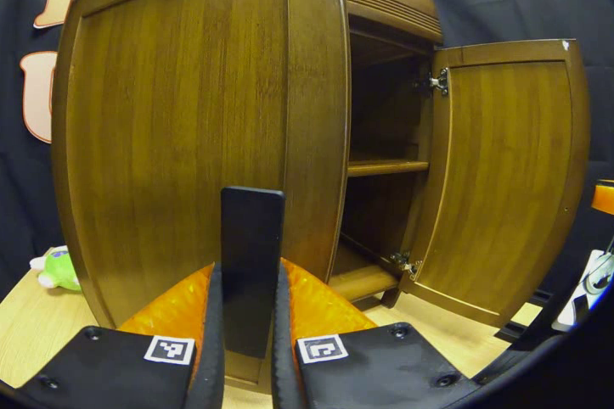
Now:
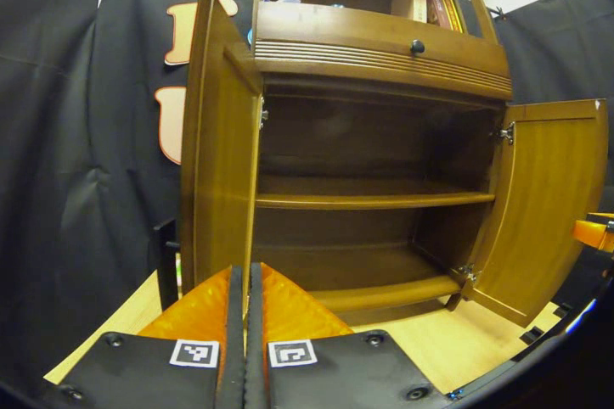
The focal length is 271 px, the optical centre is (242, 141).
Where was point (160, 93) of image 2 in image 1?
[25, 60]
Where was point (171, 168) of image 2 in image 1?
[39, 147]
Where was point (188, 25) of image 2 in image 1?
out of view
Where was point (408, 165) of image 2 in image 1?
hidden
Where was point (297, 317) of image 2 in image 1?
on the gripper
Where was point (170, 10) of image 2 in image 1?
out of view
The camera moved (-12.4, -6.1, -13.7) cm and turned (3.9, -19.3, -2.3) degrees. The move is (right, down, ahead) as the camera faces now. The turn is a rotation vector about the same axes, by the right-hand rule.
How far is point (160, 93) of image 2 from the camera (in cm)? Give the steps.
Same point in image 1: (25, 60)
Lens distortion: too large to triangulate
Depth ≈ 99.5 cm
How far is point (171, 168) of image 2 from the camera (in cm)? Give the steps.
Same point in image 1: (39, 147)
Lens distortion: too large to triangulate
Depth ≈ 101.3 cm
